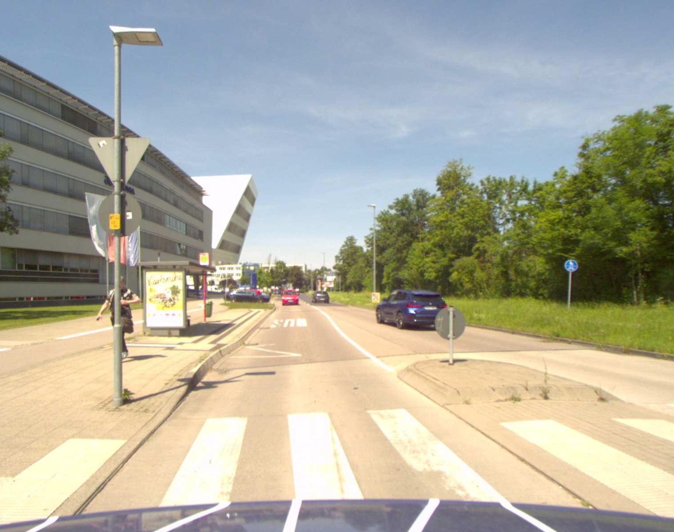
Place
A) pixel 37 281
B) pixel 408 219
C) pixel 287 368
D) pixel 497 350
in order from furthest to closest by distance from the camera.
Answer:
1. pixel 408 219
2. pixel 37 281
3. pixel 497 350
4. pixel 287 368

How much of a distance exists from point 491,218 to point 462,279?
23.6ft

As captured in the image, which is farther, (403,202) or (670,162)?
(403,202)

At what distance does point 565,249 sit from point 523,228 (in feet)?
29.5

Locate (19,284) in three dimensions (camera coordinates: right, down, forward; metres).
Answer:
(-24.83, 1.42, 29.26)

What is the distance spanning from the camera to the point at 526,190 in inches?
1740

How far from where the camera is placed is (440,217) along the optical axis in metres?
49.0

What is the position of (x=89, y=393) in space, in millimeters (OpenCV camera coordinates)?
(-3925, 2011, 5931)

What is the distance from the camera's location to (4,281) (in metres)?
28.3

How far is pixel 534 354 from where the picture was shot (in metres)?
11.4

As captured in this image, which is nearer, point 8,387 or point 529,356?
point 8,387

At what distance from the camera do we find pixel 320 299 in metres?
44.3

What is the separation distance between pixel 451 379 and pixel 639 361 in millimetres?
6602

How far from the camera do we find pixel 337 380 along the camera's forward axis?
765 cm

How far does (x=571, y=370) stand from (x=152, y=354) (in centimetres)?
955

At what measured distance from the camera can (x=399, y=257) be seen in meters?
69.8

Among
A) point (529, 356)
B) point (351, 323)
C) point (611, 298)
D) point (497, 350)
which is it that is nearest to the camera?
point (529, 356)

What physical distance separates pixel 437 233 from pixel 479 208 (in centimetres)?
827

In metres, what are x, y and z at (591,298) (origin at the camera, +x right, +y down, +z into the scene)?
(15.51, 2.16, 26.77)

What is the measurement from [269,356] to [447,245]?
39.4 meters

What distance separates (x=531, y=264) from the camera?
1316 inches

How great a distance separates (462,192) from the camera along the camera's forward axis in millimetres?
51527

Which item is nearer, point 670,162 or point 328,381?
point 328,381
